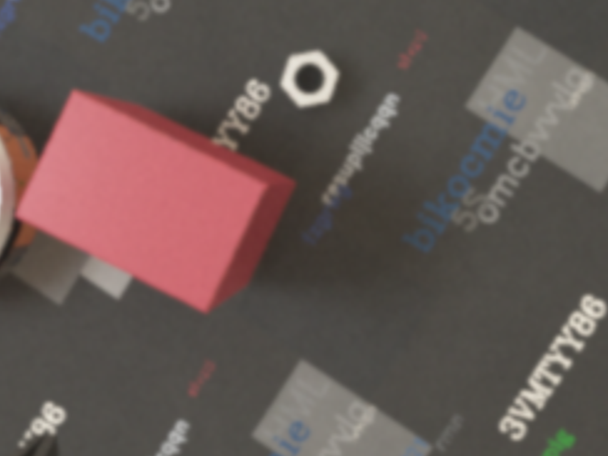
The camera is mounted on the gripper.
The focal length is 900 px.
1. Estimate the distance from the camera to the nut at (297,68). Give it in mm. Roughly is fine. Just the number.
344
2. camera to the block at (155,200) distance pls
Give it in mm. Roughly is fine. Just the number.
289
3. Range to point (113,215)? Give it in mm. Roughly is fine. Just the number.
291
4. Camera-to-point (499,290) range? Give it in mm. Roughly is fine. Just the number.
348
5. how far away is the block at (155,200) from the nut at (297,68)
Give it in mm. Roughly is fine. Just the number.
88
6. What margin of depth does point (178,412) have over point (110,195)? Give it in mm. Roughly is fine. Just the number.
76
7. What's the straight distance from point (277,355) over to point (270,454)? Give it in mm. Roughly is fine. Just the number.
40
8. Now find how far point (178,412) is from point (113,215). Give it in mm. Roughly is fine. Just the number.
109
